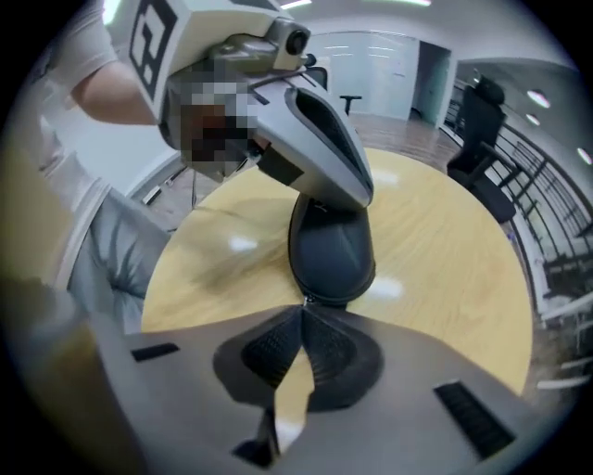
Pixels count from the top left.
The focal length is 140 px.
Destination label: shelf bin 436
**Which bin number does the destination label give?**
The label gives bin number 436.

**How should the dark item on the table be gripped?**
Hold it gently but firmly by its sides so that it doesn't slip or get squashed.

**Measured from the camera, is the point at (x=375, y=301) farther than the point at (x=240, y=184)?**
Nope

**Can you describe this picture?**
A fisheye view shows two grippers, one of them held by a person, at a dark object on a round wooden table in an office-like room with black chairs.

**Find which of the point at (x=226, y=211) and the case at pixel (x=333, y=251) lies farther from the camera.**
The point at (x=226, y=211)

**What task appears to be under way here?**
Two grippers seem to be handling a dark case on a table, perhaps to open or close it.

